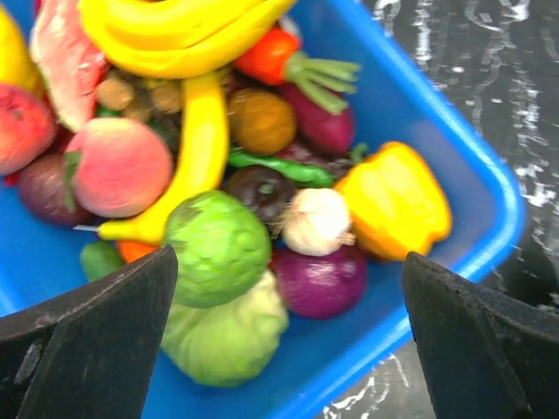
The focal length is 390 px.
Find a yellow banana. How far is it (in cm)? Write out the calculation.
Location: (203, 152)
Endpoints: (138, 241), (222, 95)
Apparent size = sqrt((222 - 138)^2 + (241 - 95)^2) = 168 px
Real size ≈ 12.4 cm
Distance = focal length * real size / apparent size = 390 * 12.4 / 168 = 28.8 cm
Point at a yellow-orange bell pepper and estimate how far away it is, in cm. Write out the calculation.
Location: (390, 190)
Endpoints: (352, 229), (435, 180)
Apparent size = sqrt((435 - 352)^2 + (229 - 180)^2) = 96 px
Real size ≈ 6.9 cm
Distance = focal length * real size / apparent size = 390 * 6.9 / 96 = 28.0 cm
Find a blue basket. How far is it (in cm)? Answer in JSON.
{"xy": [16, 252], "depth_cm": 26.0}
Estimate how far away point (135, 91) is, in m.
0.281
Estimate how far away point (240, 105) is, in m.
0.295
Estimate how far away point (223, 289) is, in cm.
22.6
